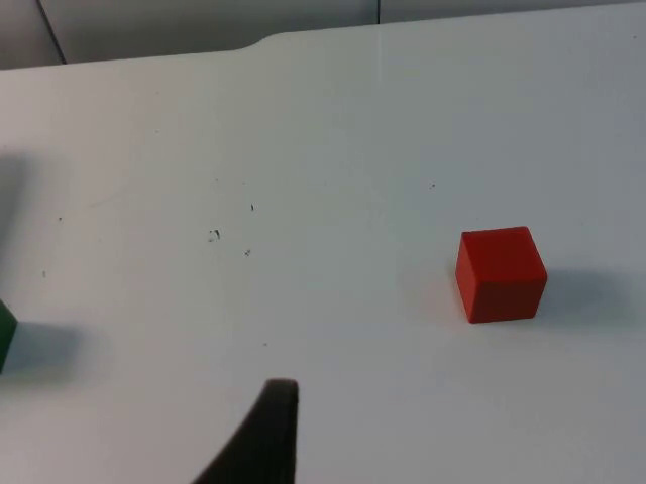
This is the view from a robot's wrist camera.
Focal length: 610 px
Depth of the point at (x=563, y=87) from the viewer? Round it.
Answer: It's roughly 65 centimetres from the lens.
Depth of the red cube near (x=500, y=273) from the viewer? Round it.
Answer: It's roughly 43 centimetres from the lens.
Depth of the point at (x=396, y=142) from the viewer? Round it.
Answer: It's roughly 61 centimetres from the lens.
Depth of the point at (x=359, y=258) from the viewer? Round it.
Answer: It's roughly 52 centimetres from the lens.
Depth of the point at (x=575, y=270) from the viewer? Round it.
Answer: It's roughly 49 centimetres from the lens.
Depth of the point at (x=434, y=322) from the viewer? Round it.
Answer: It's roughly 47 centimetres from the lens.
